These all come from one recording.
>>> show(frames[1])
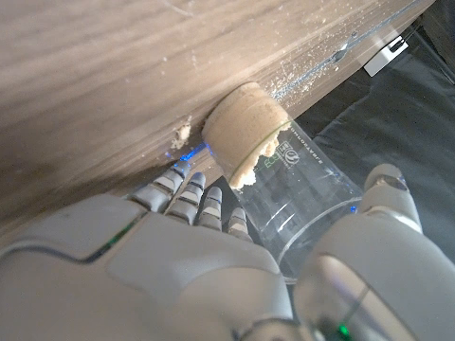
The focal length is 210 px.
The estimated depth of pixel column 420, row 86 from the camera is 76.5 centimetres.
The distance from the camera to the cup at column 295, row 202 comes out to 13.9 centimetres.
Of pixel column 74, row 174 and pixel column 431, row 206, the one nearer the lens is pixel column 74, row 174.
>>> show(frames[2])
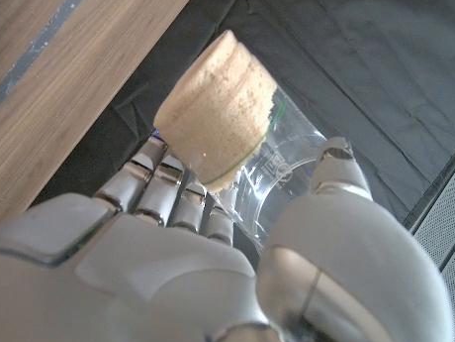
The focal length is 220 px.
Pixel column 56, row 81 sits 27.1 centimetres from the camera.
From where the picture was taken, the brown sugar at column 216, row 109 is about 9.6 centimetres away.
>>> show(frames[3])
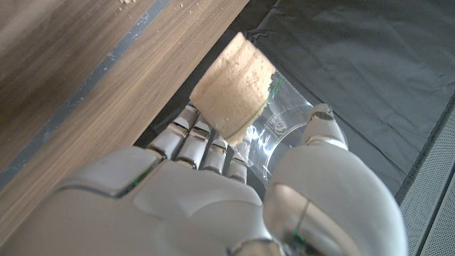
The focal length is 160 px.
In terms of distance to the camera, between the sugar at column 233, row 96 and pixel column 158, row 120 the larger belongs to pixel column 158, row 120.
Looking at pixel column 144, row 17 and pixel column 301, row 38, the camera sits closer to pixel column 144, row 17.
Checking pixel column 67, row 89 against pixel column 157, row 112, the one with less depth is pixel column 67, row 89.
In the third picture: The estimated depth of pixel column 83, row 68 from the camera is 17.9 centimetres.
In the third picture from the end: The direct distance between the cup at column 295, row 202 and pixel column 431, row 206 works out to 74.6 centimetres.
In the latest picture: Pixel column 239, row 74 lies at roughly 11.2 centimetres from the camera.
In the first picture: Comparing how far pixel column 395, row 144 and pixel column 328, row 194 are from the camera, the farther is pixel column 395, row 144.
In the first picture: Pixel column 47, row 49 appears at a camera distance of 5.7 centimetres.
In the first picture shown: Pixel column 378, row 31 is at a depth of 38.6 centimetres.
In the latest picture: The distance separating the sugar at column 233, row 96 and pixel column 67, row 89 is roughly 19.8 centimetres.
